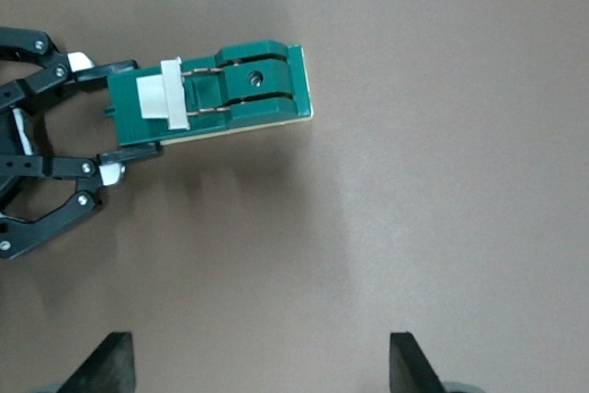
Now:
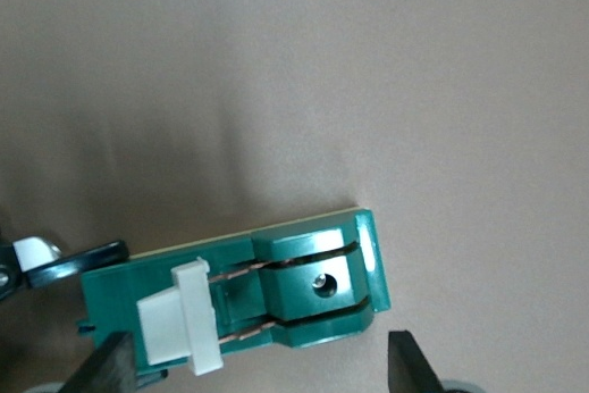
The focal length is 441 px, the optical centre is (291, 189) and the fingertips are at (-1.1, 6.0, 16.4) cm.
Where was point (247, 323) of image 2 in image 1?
[208, 107]
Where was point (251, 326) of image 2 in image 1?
[211, 110]
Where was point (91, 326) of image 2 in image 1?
[112, 108]
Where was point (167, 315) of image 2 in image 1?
[154, 89]
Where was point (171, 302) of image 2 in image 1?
[157, 81]
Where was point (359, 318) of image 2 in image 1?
[278, 103]
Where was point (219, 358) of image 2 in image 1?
[186, 121]
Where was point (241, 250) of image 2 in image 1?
[206, 60]
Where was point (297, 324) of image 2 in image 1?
[236, 102]
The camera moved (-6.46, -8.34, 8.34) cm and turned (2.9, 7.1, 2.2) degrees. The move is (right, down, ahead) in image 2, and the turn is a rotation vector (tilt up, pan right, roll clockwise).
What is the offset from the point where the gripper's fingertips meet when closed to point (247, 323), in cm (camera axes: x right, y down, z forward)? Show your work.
In image 1: (208, 107)
Lens distortion: small
Without the rotation = (208, 107) rotated by (-2.9, -7.1, -2.2) degrees = (148, 132)
Shift in y = 132 - 323 = -191 px
Pixels from centre = 132 - 189 = -57 px
Depth = (focal length * move down - pixels from centre * move ahead) / shift = (441 * (-8.34) - (-57) * 8.34) / (-191) = (-3677.94 - (-475.38)) / (-191) = -3202.56 / (-191) = 16.8 cm
Right of the camera = (x - centre x) * depth / focal length = (247 - 291) * 16.8 / 441 = -1.7 cm
Down from the camera = (y - centre y) * depth / focal length = (323 - 189) * 16.8 / 441 = 5.1 cm
Offset = (right, down, depth) - fingertips = (-1.7, 5.1, 16.8) - (-1.1, 6.0, 16.4) = (-0.6, -0.9, 0.4) cm
If I closed now, would that point be between the fingertips? maybe
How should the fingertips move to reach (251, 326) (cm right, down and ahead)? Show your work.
In image 1: (211, 110)
Lens distortion: small
Without the rotation = (211, 110) rotated by (-2.9, -7.1, -2.2) degrees = (151, 135)
Shift in y = 135 - 326 = -191 px
Pixels from centre = 135 - 189 = -54 px
Depth = (focal length * move down - pixels from centre * move ahead) / shift = (441 * (-8.34) - (-54) * 8.34) / (-191) = (-3677.94 - (-450.36)) / (-191) = -3227.58 / (-191) = 16.9 cm
Right of the camera = (x - centre x) * depth / focal length = (251 - 291) * 16.9 / 441 = -1.5 cm
Down from the camera = (y - centre y) * depth / focal length = (326 - 189) * 16.9 / 441 = 5.3 cm
Offset = (right, down, depth) - fingertips = (-1.5, 5.3, 16.9) - (-1.1, 6.0, 16.4) = (-0.4, -0.7, 0.5) cm
If I closed now, would that point be between the fingertips? maybe
